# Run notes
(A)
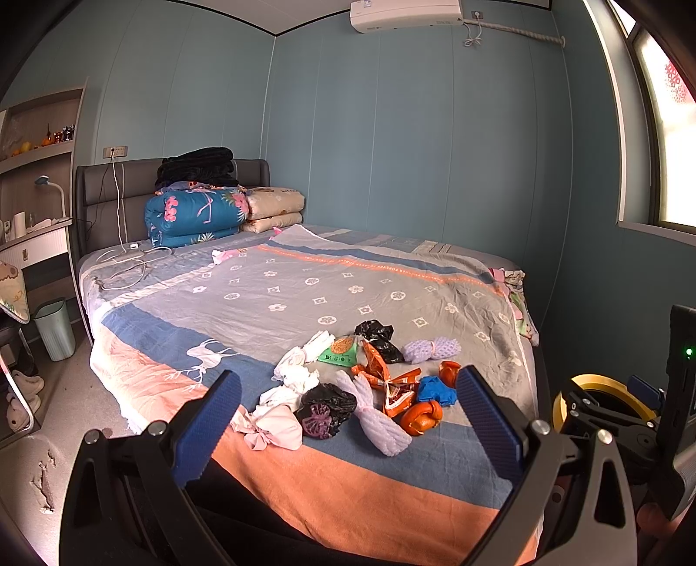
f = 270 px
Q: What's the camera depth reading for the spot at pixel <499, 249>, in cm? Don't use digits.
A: One hundred fifty-nine centimetres.
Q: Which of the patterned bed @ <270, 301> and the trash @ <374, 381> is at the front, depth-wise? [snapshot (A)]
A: The trash.
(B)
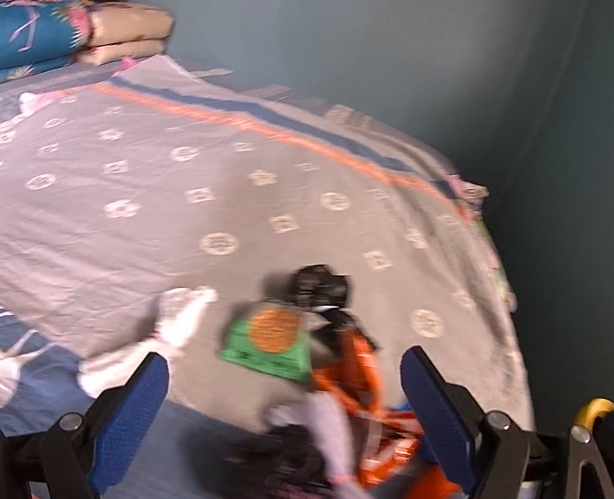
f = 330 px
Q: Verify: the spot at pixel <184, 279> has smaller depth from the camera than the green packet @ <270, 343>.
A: No.
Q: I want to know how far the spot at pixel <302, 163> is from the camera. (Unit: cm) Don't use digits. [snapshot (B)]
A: Sixty-four centimetres.
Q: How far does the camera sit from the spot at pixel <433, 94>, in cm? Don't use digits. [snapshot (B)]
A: One hundred forty-one centimetres.
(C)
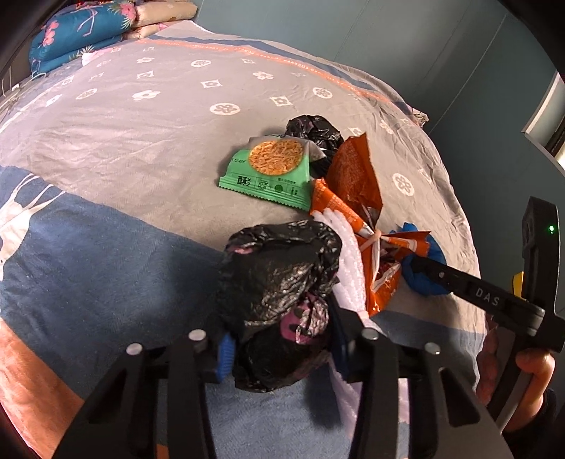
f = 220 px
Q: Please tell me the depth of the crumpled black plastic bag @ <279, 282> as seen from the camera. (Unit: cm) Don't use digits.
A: Eight centimetres.
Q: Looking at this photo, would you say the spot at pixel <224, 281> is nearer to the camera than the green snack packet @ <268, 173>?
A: Yes.
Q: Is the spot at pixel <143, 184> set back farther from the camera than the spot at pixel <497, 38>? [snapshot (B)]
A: No.
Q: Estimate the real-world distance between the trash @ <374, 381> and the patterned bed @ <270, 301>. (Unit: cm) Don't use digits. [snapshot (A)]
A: Forty-four centimetres.
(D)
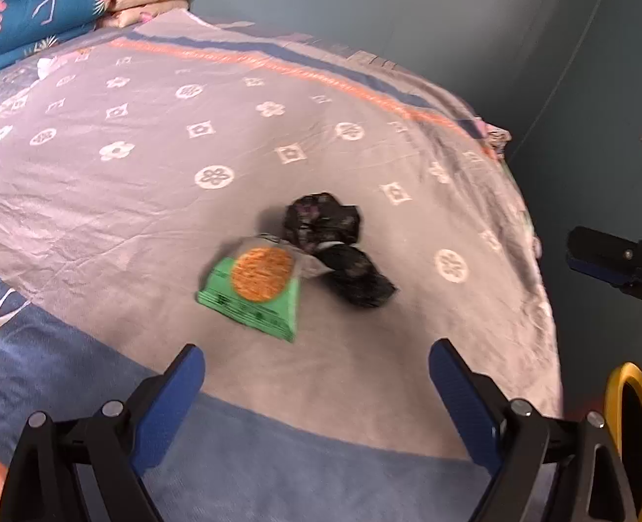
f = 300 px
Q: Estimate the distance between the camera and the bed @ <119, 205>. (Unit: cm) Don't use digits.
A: Twenty-six centimetres.
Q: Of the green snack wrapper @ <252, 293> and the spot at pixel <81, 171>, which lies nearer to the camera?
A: The green snack wrapper @ <252, 293>.
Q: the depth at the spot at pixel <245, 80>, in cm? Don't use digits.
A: Forty-nine centimetres.
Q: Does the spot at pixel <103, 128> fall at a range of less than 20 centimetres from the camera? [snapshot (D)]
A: No.
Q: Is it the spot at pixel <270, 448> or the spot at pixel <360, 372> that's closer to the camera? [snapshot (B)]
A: The spot at pixel <270, 448>.
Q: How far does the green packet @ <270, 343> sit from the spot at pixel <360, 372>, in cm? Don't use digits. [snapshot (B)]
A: Eight centimetres.
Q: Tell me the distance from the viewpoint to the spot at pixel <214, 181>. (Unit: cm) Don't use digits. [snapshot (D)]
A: Thirty-two centimetres.
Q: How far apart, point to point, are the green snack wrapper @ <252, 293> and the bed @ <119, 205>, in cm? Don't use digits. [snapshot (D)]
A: Eighteen centimetres.
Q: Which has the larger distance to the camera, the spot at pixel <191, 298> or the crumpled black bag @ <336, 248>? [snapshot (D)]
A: The crumpled black bag @ <336, 248>.
